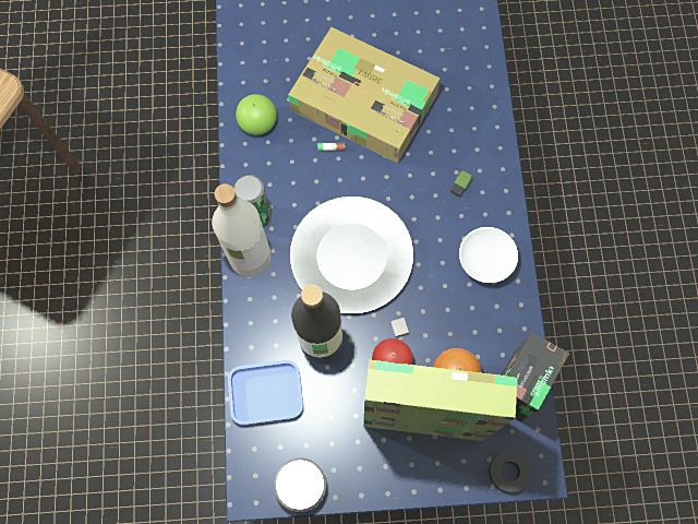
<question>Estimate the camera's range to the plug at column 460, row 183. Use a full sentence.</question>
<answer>In this image, the depth of the plug at column 460, row 183 is roughly 1.52 metres.</answer>
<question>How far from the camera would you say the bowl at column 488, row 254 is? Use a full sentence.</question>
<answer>The distance from the camera to the bowl at column 488, row 254 comes out to 1.49 metres.</answer>
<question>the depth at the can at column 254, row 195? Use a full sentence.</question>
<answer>By my estimate, the can at column 254, row 195 is 1.39 metres from the camera.</answer>
